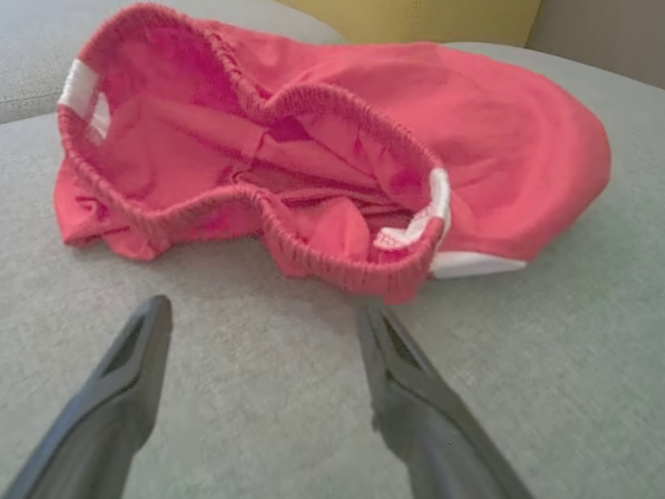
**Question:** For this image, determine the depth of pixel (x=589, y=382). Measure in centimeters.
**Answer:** 17.8 cm

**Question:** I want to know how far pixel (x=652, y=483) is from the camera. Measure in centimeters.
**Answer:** 15.4 cm

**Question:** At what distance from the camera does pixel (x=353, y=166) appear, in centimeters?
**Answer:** 20.8 cm

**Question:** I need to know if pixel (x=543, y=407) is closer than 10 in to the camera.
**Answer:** Yes

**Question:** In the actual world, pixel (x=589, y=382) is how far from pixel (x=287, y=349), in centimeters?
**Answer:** 10.8 cm

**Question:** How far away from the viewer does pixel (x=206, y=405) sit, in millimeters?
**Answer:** 142 mm

